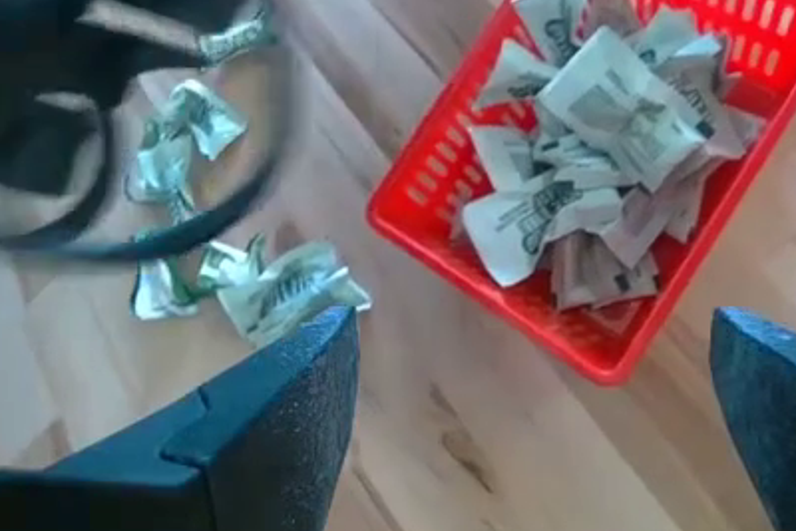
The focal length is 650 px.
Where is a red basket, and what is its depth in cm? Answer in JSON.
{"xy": [783, 16], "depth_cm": 23.4}
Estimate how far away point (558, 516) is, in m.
0.255
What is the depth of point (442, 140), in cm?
25.8
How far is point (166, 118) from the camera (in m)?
0.361
